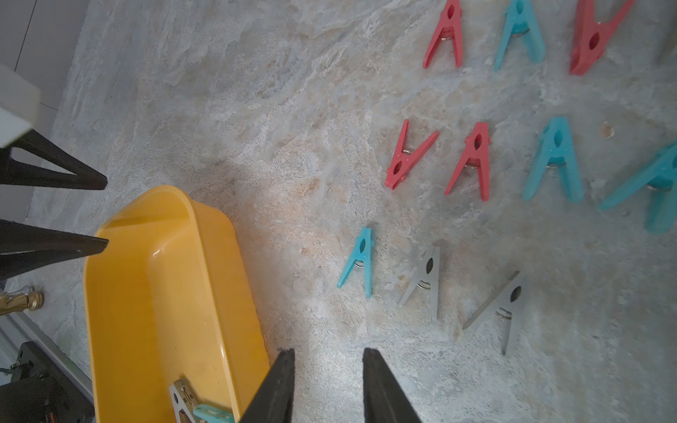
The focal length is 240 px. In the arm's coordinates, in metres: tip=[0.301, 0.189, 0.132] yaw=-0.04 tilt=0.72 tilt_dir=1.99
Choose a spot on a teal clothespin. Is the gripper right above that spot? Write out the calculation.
Teal clothespin: at (555, 154)
Where the gripper would land: (379, 310)
Error right in the image ~ 0.125 m
Error up in the image ~ 0.106 m
Image right, in the arm's axes = (cos(yaw), sin(yaw)) = (cos(-0.04), sin(-0.04)) = (0.999, -0.040)
Image up, in the arm's axes = (-sin(yaw), cos(yaw)) = (0.040, 0.999)
Move = error right * image right + error up * image up = 0.125 * (0.999, -0.040) + 0.106 * (0.040, 0.999) = (0.129, 0.101) m
Target = tip + move = (0.301, 0.189) + (0.129, 0.101) = (0.430, 0.290) m
Length of the move = sqrt(0.129**2 + 0.101**2) = 0.164 m
Lined up (within 0.02 m)? 0.164 >= 0.02, so no
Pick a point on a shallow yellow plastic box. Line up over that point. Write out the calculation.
Shallow yellow plastic box: at (172, 322)
Where the gripper would land: (379, 310)
Error right in the image ~ -0.242 m
Error up in the image ~ -0.028 m
Image right, in the arm's axes = (cos(yaw), sin(yaw)) = (cos(-0.04), sin(-0.04)) = (0.999, -0.040)
Image up, in the arm's axes = (-sin(yaw), cos(yaw)) = (0.040, 0.999)
Move = error right * image right + error up * image up = -0.242 * (0.999, -0.040) + (-0.028) * (0.040, 0.999) = (-0.243, -0.018) m
Target = tip + move = (0.301, 0.189) + (-0.243, -0.018) = (0.058, 0.171) m
Length of the move = sqrt((-0.243)**2 + (-0.018)**2) = 0.244 m
Lined up to begin with (within 0.02 m)? 0.244 >= 0.02, so no
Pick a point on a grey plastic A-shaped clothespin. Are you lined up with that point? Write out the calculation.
Grey plastic A-shaped clothespin: at (504, 303)
Where the gripper would land: (379, 310)
Error right in the image ~ 0.089 m
Error up in the image ~ 0.013 m
Image right, in the arm's axes = (cos(yaw), sin(yaw)) = (cos(-0.04), sin(-0.04)) = (0.999, -0.040)
Image up, in the arm's axes = (-sin(yaw), cos(yaw)) = (0.040, 0.999)
Move = error right * image right + error up * image up = 0.089 * (0.999, -0.040) + 0.013 * (0.040, 0.999) = (0.089, 0.009) m
Target = tip + move = (0.301, 0.189) + (0.089, 0.009) = (0.390, 0.198) m
Length of the move = sqrt(0.089**2 + 0.009**2) = 0.089 m
Lined up (within 0.02 m)? 0.089 >= 0.02, so no
